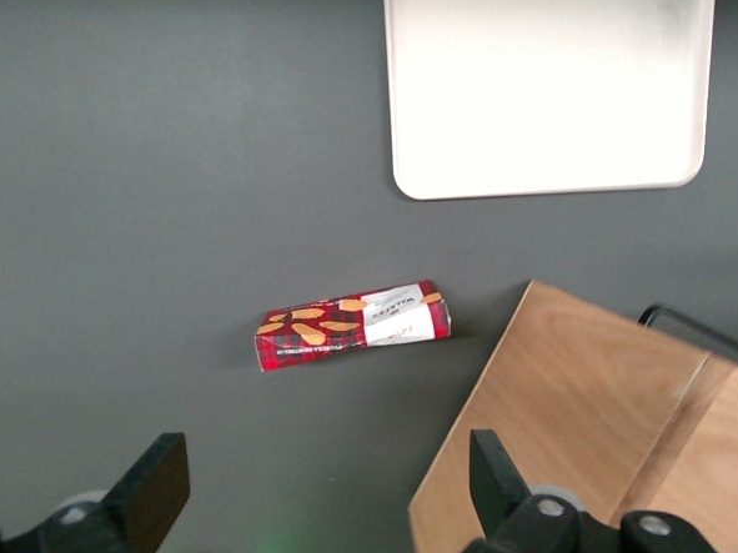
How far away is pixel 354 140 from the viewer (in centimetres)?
58.3

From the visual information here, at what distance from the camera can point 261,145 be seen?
1.906 ft

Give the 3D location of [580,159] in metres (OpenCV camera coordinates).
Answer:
(0.257, -0.143, 0.594)

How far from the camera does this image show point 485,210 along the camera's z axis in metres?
0.603

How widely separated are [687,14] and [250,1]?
0.506 m

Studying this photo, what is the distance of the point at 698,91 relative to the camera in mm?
585

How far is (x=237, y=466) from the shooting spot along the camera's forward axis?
0.654m

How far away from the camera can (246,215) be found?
0.595 metres

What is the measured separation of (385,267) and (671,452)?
0.369 meters

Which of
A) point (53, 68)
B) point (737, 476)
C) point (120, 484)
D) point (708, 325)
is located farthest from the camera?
point (708, 325)

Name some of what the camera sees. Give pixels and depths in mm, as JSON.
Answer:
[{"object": "red cookie box", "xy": [351, 325], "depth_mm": 543}, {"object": "cream-white tray", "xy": [546, 83], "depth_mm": 577}, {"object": "wooden two-drawer cabinet", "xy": [570, 437], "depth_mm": 403}]

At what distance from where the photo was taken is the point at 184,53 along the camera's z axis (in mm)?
560

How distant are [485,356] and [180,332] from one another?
39.7cm

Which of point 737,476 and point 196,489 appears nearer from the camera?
point 737,476

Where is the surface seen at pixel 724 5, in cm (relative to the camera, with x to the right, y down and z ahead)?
(41.1, -31.3, 57.0)

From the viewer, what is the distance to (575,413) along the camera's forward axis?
41.1 centimetres

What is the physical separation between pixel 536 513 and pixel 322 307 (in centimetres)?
50.4

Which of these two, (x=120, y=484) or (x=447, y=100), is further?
(x=447, y=100)
